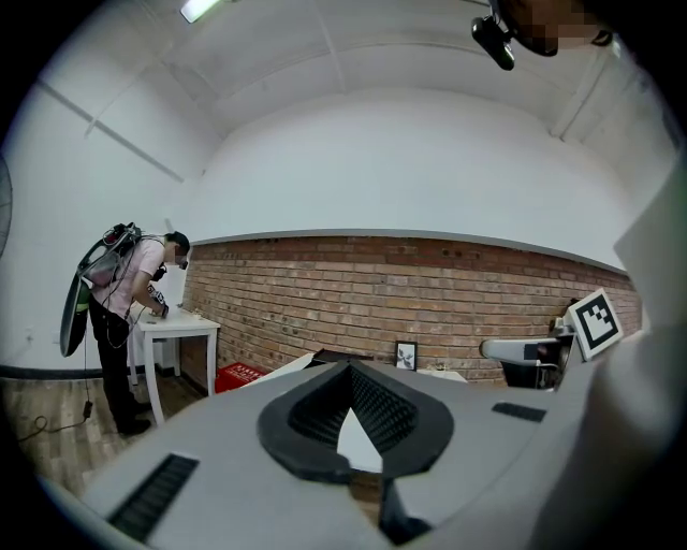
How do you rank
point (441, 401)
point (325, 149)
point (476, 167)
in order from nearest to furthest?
point (441, 401)
point (476, 167)
point (325, 149)

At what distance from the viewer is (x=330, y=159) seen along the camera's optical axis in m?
0.940

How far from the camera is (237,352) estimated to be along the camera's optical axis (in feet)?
3.225

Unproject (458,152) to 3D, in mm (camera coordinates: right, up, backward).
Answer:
(705, 776, -737)

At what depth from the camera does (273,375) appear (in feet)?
1.740

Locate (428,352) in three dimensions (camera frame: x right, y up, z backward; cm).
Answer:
(42.2, -39.0, -72.5)

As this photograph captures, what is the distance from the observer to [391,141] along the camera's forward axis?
0.858 metres

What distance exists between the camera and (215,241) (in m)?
1.142

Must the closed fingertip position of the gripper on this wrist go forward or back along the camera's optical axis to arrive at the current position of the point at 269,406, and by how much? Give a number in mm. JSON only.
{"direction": "back", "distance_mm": 55}

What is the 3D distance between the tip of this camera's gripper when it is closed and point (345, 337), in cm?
78.3

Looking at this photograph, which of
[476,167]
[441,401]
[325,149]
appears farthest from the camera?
[325,149]

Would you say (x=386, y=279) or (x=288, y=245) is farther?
(x=288, y=245)

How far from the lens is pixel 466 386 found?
0.063m

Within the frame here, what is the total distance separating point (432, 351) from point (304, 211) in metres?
1.042

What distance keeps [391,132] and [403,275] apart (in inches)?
38.77

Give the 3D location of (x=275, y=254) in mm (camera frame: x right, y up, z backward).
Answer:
(-487, 154, -1062)

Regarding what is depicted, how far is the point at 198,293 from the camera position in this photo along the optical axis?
1216 mm

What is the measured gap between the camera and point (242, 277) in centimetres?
110.1

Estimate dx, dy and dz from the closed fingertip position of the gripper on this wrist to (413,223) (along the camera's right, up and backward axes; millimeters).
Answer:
(322, 307, -621)

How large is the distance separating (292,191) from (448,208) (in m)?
0.923

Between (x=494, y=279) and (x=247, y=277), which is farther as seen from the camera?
(x=247, y=277)

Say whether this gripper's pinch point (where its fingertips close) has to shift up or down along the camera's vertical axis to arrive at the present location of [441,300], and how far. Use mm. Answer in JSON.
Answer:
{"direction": "down", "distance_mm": 71}

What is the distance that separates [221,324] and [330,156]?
4.883 ft

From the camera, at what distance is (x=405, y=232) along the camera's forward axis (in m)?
0.773

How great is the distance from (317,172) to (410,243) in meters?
0.742

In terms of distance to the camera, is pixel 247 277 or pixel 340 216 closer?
pixel 340 216

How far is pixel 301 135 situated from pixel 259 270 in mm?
1164
